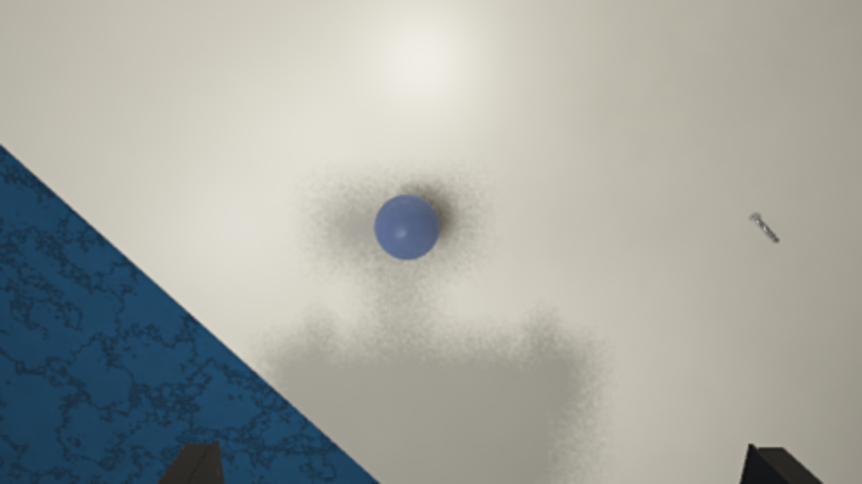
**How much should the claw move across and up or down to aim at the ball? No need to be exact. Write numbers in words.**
Left two centimetres, then up zero centimetres

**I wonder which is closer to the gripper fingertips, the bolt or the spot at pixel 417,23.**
The spot at pixel 417,23

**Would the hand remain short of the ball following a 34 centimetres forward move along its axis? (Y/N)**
N

